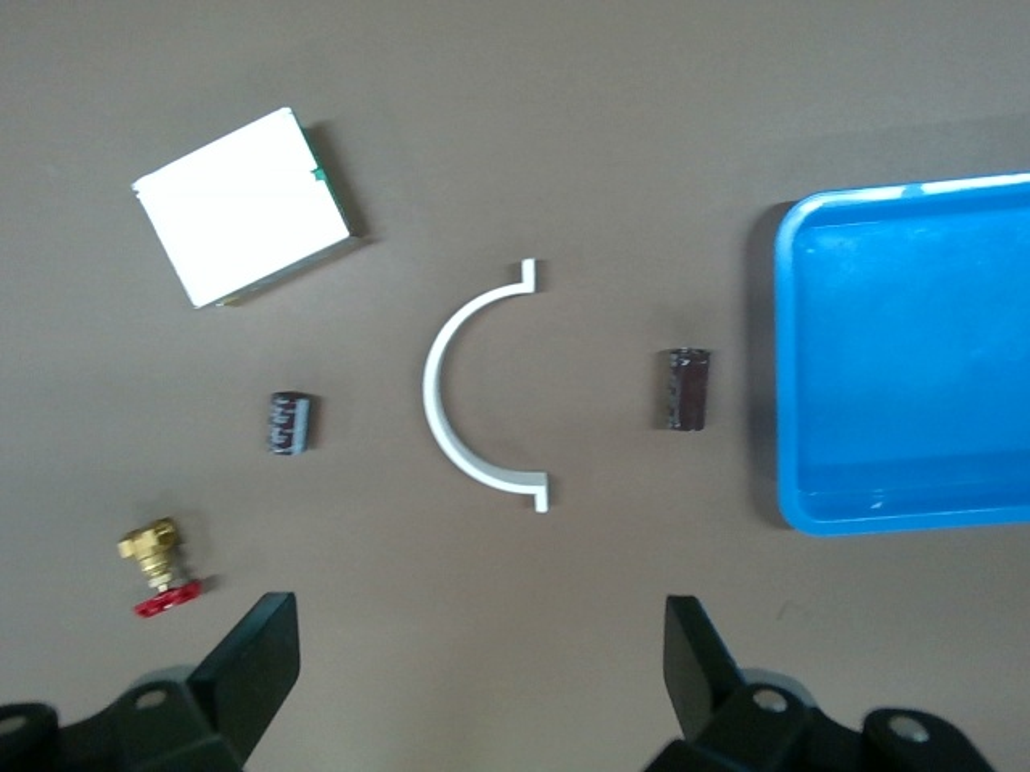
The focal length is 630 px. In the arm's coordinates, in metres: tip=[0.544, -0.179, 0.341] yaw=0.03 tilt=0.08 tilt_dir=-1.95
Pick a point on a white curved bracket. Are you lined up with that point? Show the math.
White curved bracket: at (531, 483)
Going straight down, the gripper lands at: (521, 400)
Error right in the picture ≈ 0.008 m
Error up in the picture ≈ -0.065 m
Picture right, in the arm's axes = (cos(yaw), sin(yaw)) = (cos(0.03), sin(0.03)) = (1.000, 0.030)
Picture up, in the arm's axes = (-sin(yaw), cos(yaw)) = (-0.030, 1.000)
Move = error right × picture right + error up × picture up = 0.008 × (1.000, 0.030) + (-0.065) × (-0.030, 1.000) = (0.010, -0.065) m
Goal = tip + move = (0.544, -0.179) + (0.010, -0.065) = (0.554, -0.244) m
Distance to move = √(0.010² + (-0.065)²) = 0.066 m
Lined up (within 0.02 m)? 0.066 ≥ 0.02, so no
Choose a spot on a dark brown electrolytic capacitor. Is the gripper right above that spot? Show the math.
Dark brown electrolytic capacitor: at (688, 362)
Going straight down, the gripper lands at: (521, 400)
Error right in the picture ≈ 0.129 m
Error up in the picture ≈ 0.031 m
Picture right, in the arm's axes = (cos(yaw), sin(yaw)) = (cos(0.03), sin(0.03)) = (1.000, 0.030)
Picture up, in the arm's axes = (-sin(yaw), cos(yaw)) = (-0.030, 1.000)
Move = error right × picture right + error up × picture up = 0.129 × (1.000, 0.030) + 0.031 × (-0.030, 1.000) = (0.128, 0.035) m
Goal = tip + move = (0.544, -0.179) + (0.128, 0.035) = (0.672, -0.144) m
Distance to move = √(0.128² + 0.035²) = 0.133 m
Lined up (within 0.02 m)? 0.133 ≥ 0.02, so no
